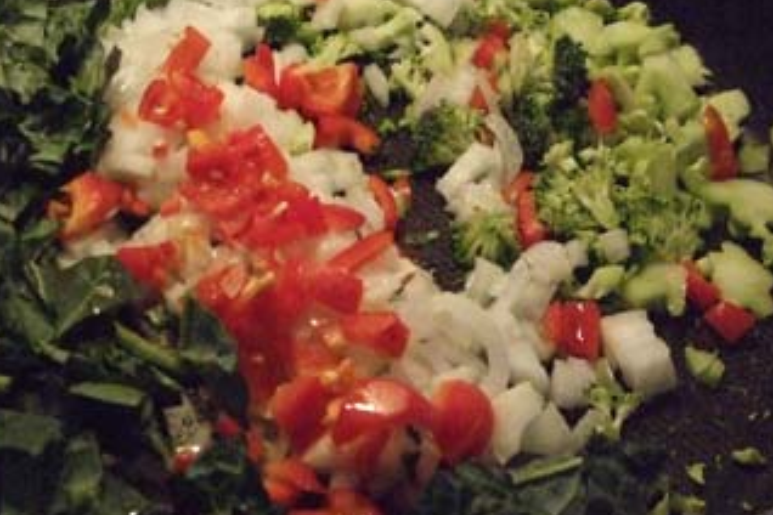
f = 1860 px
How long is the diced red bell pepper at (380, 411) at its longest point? About 25 millimetres
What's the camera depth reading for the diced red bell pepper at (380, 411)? About 489 millimetres
